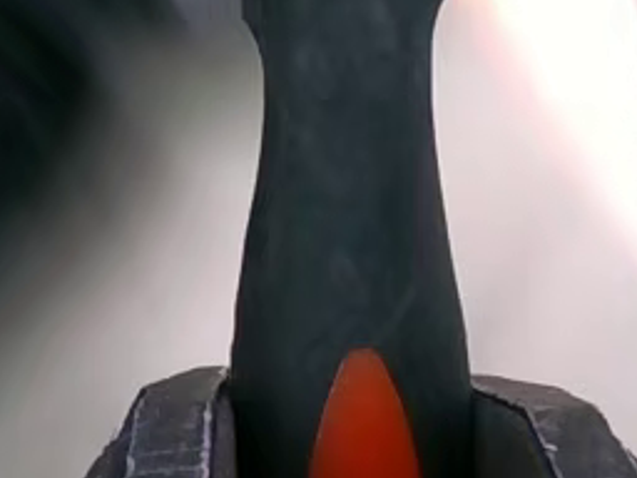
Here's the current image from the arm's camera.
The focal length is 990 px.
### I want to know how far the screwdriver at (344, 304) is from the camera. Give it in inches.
3.4in.

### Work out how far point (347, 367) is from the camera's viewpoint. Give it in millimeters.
85mm.

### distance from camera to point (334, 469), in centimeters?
8.3cm.

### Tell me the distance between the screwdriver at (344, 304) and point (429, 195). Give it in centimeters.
1.4cm.

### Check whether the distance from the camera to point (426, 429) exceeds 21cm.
No.

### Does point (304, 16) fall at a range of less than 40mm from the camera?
No.

